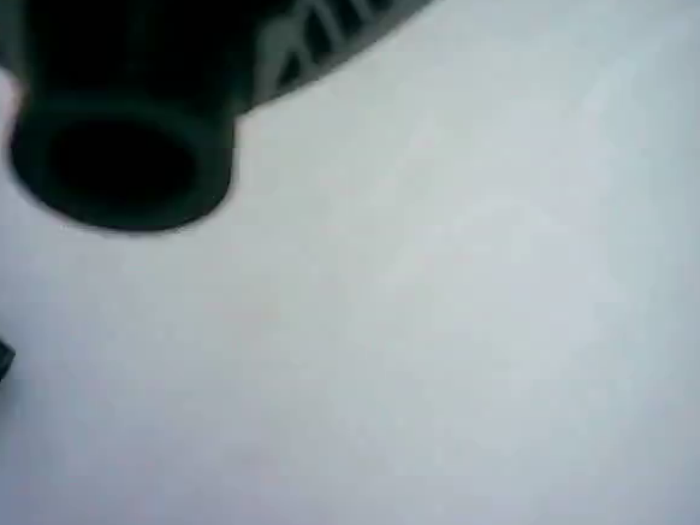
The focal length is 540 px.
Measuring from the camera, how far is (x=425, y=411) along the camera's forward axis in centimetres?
27.0

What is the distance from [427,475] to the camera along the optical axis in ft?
0.892

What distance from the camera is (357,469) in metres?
0.271

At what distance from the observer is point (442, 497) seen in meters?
0.273

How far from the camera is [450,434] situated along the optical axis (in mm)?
271

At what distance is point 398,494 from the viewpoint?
0.272 metres

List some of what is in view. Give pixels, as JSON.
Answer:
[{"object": "black sleeve", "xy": [123, 158]}]

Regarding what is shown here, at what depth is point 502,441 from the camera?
0.271 m
